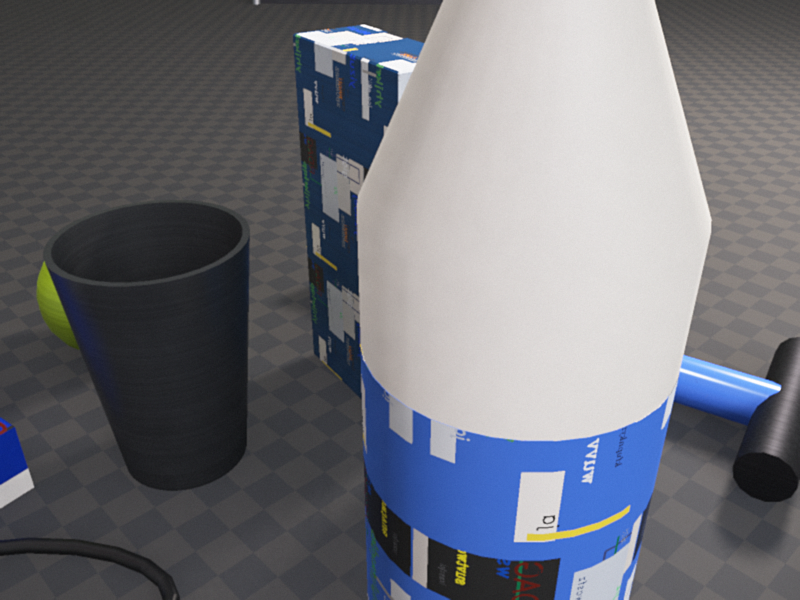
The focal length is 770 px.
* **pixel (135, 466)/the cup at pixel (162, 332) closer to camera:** cup at pixel (162, 332)
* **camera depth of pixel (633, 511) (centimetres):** 17.8
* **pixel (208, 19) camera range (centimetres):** 135.2
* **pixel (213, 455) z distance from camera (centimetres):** 34.8
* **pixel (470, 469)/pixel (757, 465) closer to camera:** pixel (470, 469)
